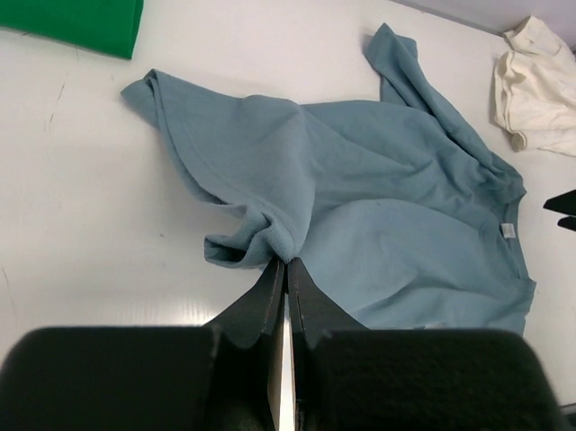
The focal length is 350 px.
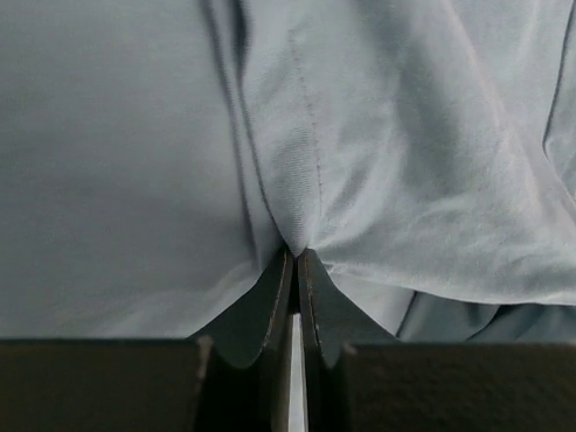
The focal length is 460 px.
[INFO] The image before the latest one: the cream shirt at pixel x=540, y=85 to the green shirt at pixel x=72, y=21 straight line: 80.6 centimeters.
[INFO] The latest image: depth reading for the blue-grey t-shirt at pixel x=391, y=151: 15.4 centimeters.
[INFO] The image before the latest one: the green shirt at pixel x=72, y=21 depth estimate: 39.1 centimeters.
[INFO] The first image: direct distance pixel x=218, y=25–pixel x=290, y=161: 22.6 centimeters.
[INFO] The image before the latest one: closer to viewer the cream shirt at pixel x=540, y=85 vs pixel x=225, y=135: Pixel x=225, y=135.
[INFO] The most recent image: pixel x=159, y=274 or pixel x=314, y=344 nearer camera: Pixel x=314, y=344.
